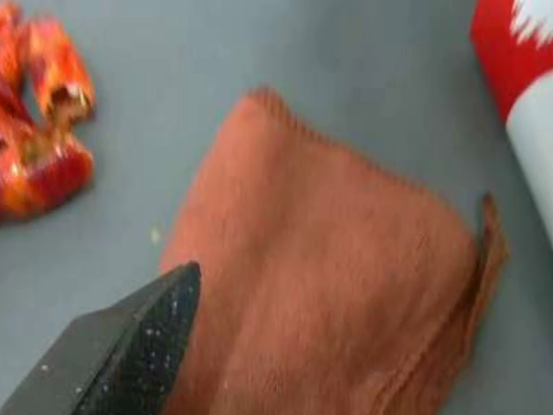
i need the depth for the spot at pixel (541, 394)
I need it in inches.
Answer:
6.3 inches
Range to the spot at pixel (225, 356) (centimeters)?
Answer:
14.9 centimeters
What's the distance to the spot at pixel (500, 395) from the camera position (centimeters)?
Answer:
16.1 centimeters
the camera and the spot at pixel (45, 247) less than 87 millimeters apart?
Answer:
Nope
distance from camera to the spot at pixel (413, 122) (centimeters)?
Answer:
24.7 centimeters
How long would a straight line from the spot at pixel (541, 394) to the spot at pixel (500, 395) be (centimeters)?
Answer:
1.7 centimeters
